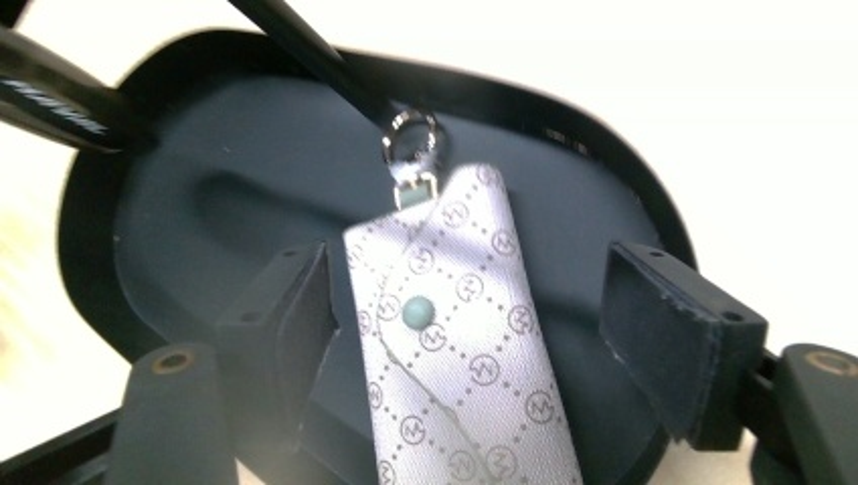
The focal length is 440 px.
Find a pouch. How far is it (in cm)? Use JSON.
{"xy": [456, 403], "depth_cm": 12.5}
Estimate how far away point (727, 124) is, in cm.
14.3
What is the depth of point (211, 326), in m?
0.21
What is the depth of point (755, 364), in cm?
6.6
